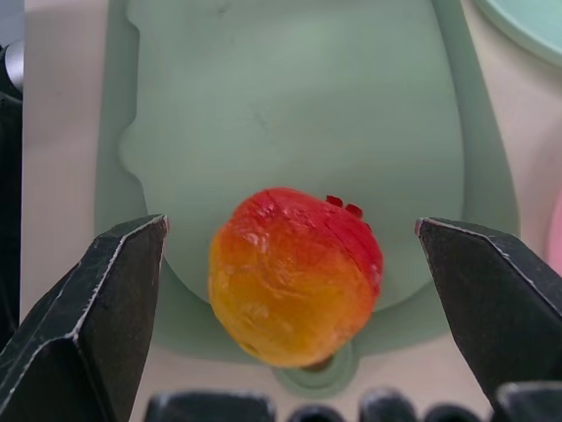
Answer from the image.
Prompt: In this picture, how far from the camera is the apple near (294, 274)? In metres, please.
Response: Maybe 0.128 metres.

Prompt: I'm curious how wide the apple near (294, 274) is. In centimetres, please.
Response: About 6.2 centimetres across.

